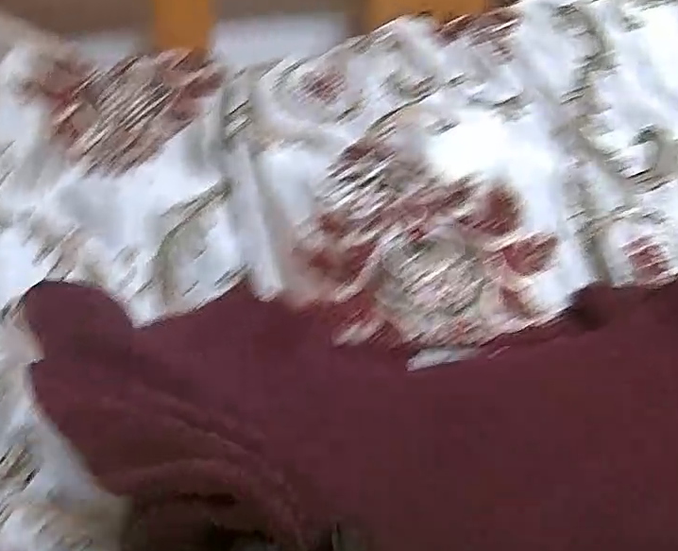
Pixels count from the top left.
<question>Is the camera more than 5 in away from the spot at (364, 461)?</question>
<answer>yes</answer>
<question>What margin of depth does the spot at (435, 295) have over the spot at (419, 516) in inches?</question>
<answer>4.4 in</answer>
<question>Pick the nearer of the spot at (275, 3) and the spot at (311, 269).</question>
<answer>the spot at (311, 269)</answer>
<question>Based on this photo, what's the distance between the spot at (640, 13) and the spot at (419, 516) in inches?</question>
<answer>17.3 in</answer>
